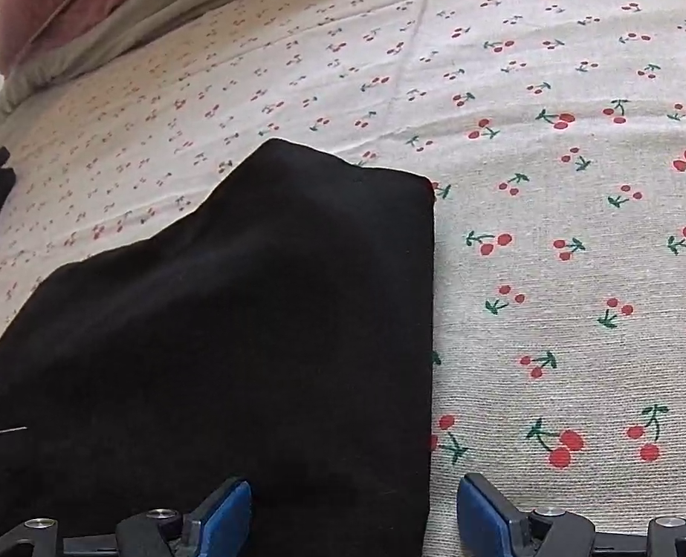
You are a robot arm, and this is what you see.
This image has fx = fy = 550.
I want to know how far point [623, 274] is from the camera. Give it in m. The depth is 0.175 m.
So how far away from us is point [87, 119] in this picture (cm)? The camera is 60.1 cm from point [87, 119].
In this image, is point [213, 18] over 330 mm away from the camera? Yes.
